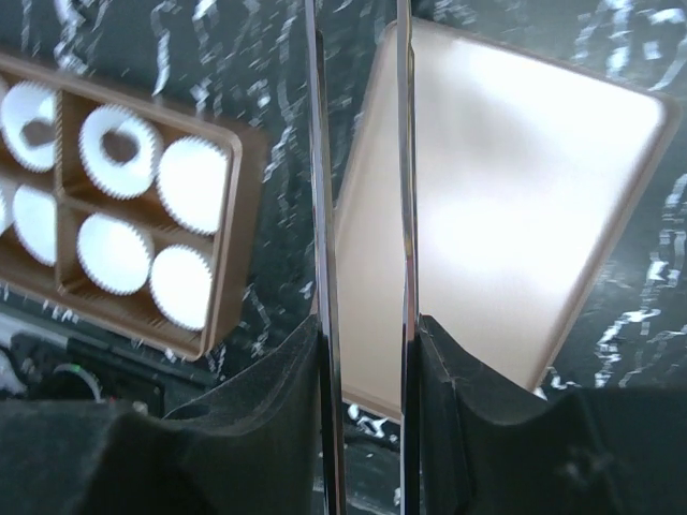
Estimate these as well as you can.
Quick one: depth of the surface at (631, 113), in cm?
29.9 cm.

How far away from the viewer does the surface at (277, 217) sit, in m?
Close to 0.408 m.

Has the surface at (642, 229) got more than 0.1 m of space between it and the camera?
yes

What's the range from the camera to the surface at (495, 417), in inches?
That's 2.4 in.

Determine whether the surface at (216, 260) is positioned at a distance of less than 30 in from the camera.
yes

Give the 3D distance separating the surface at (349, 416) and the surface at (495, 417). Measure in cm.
It comes to 42.0 cm.

